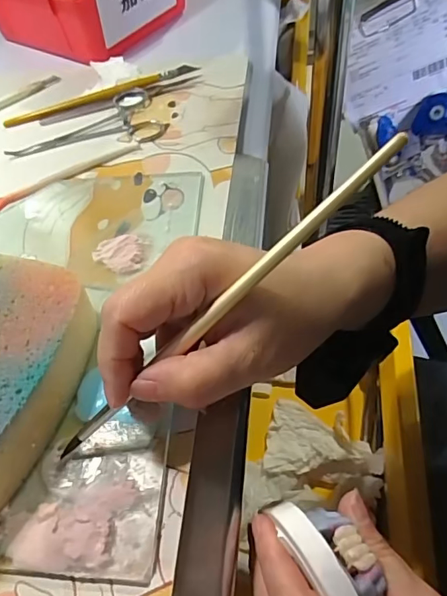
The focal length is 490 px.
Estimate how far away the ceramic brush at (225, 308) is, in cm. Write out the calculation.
Opposite edges: (60, 456), (406, 136)
Actual size across the line of sight ≈ 19.0 cm
Apparent size = √((406 − 60)² + (456 − 136)²) = 471 px
Distance = focal length × actual size / apparent size = 490 × 19.0 / 471 = 19.8 cm
